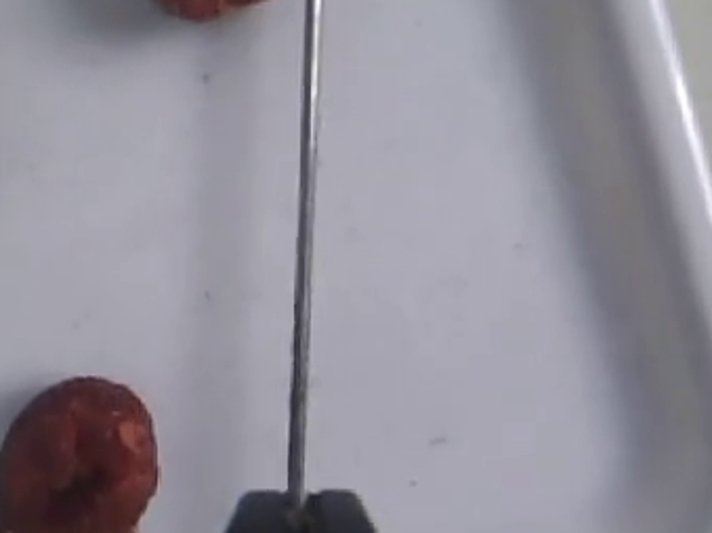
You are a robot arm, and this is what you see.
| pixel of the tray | column 511, row 238 |
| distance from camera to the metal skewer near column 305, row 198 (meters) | 0.157 |
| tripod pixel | Not in view |
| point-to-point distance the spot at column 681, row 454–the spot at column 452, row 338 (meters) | 0.039 |
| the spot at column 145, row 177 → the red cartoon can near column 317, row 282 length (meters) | Red cartoon can not visible |
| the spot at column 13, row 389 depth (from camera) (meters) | 0.169 |
